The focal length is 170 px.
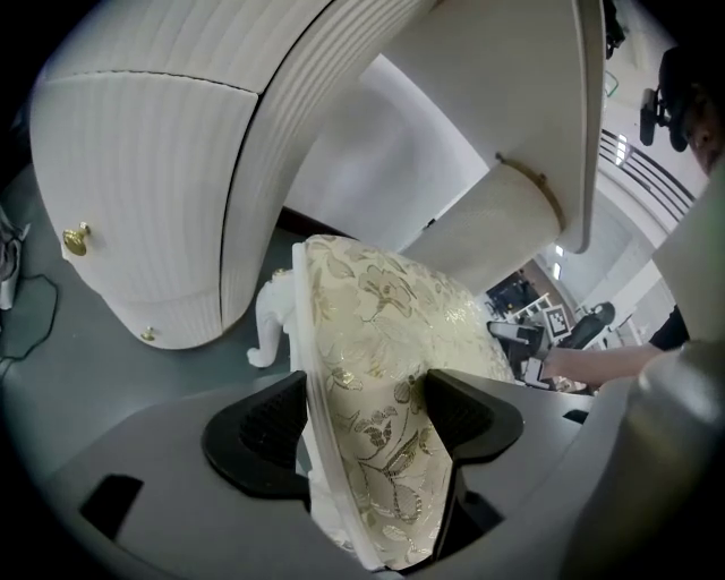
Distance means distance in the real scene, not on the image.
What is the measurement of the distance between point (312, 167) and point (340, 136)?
15.0 centimetres

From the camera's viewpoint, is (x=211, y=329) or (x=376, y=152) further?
(x=376, y=152)

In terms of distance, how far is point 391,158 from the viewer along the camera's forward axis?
0.560m

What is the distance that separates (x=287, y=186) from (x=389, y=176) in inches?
20.55

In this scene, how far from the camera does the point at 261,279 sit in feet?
1.683

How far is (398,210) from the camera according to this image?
0.754m

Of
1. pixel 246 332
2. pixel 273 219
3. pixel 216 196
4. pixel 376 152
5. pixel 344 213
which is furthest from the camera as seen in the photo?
pixel 344 213

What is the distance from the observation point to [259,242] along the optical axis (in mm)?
266

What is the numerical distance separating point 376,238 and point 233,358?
30.63 inches

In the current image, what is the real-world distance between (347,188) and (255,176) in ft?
1.874

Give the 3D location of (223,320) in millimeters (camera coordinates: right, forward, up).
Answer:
(-317, 312, -71)

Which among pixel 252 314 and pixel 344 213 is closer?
pixel 252 314

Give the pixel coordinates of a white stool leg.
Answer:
(269, 329)

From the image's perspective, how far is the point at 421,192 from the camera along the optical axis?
695 millimetres

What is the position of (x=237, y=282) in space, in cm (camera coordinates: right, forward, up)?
(-23.9, 27.3, 1.0)

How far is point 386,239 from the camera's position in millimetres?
888

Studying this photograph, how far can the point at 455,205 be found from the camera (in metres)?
0.446

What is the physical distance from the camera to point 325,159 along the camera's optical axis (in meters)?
0.524
